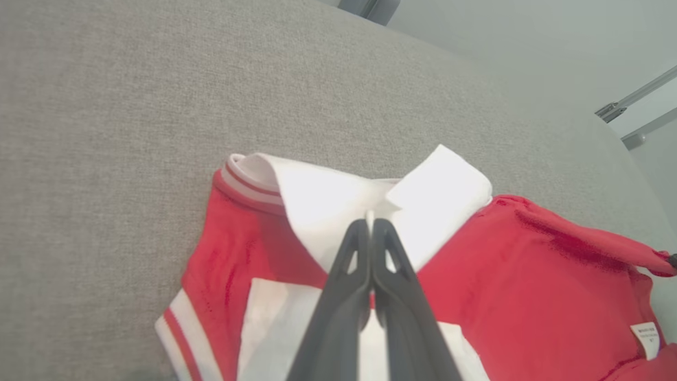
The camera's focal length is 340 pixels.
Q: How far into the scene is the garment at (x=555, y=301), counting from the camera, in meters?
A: 0.243 m, roughly.
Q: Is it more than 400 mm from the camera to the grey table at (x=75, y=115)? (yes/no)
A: no
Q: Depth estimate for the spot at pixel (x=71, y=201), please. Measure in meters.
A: Roughly 0.151 m from the viewpoint.
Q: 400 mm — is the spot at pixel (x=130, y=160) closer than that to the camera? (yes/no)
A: yes
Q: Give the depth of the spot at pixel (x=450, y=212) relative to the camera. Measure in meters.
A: 0.157 m.
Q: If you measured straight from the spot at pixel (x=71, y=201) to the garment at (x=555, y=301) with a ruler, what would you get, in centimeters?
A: 30.1 cm or so.
